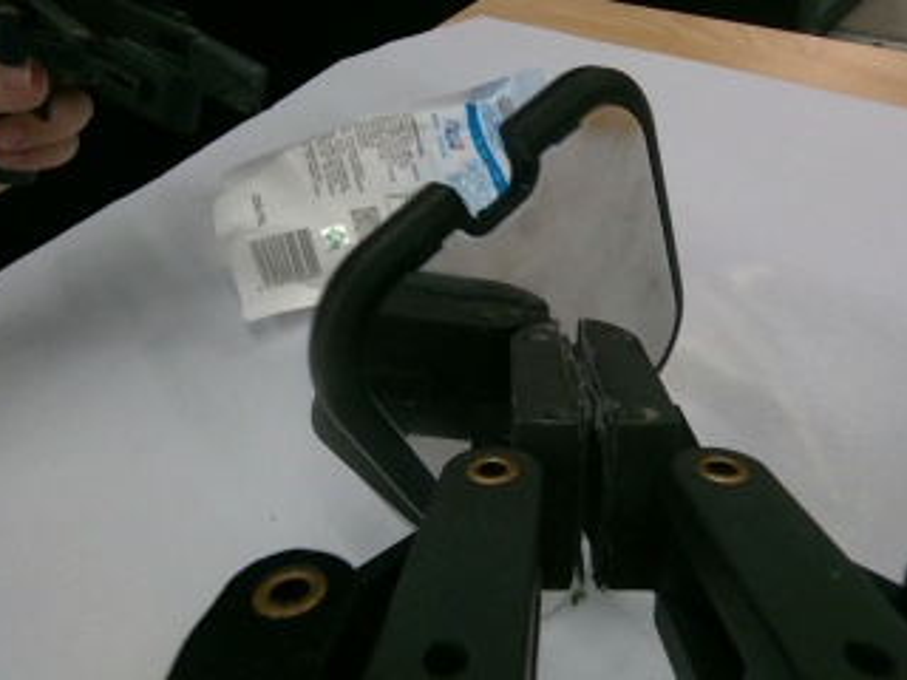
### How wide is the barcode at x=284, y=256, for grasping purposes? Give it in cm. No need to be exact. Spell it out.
three centimetres

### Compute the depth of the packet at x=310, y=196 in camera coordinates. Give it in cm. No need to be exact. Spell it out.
thirty-three centimetres

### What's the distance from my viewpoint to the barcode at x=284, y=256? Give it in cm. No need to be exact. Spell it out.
thirty-two centimetres

